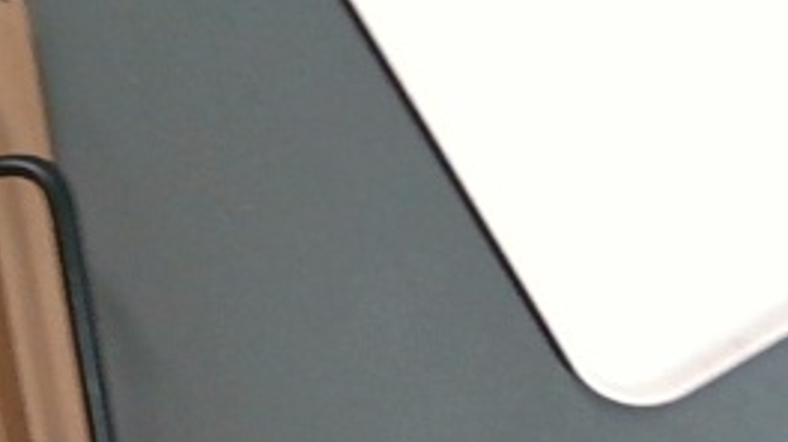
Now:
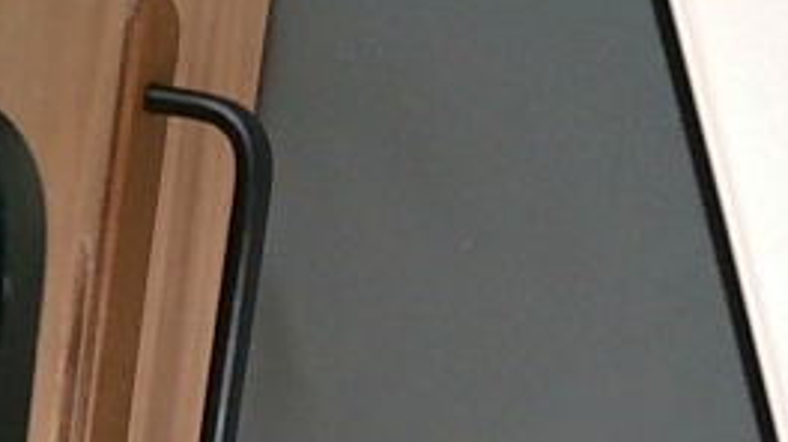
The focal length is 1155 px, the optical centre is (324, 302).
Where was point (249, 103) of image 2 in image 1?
[42, 149]
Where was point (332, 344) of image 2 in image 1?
[164, 316]
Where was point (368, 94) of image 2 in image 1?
[129, 111]
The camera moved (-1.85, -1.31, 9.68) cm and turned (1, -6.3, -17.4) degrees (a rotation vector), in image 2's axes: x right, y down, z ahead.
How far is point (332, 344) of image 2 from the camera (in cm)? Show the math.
In image 1: (164, 316)
Lens distortion: small
Corrected for the turn = (164, 316) rotated by (-1, 6.3, 17.4) degrees = (290, 307)
Disparity in x = 290 - 332 = -42 px
Pixels from centre = 290 - 324 = -34 px
Depth = (focal length * move right - pixels from centre * move ahead) / disparity = (1155 * (-1.85) - (-34) * 9.68) / (-42) = (-2136.75 - (-329.12)) / (-42) = -1807.63 / (-42) = 43.0 cm
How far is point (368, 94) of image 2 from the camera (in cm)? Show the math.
In image 1: (129, 111)
Lens distortion: small
Corrected for the turn = (129, 111) rotated by (-1, 6.3, 17.4) degrees = (318, 103)
Disparity in x = 318 - 368 = -50 px
Pixels from centre = 318 - 324 = -6 px
Depth = (focal length * move right - pixels from centre * move ahead) / disparity = (1155 * (-1.85) - (-6) * 9.68) / (-50) = (-2136.75 - (-58.08)) / (-50) = -2078.67 / (-50) = 41.6 cm
